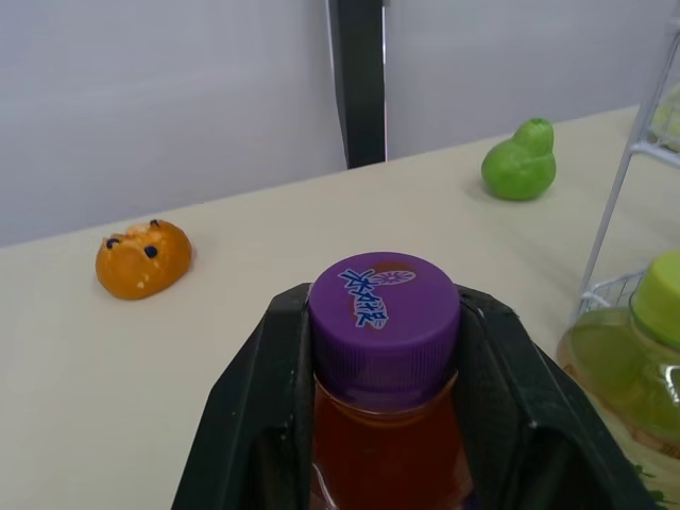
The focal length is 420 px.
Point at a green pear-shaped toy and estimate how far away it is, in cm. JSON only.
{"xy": [521, 167], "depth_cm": 43.7}
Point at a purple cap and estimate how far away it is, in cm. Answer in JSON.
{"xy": [384, 308], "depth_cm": 8.1}
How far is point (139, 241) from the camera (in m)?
0.372
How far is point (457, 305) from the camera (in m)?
0.080
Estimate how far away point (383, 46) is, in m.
0.624
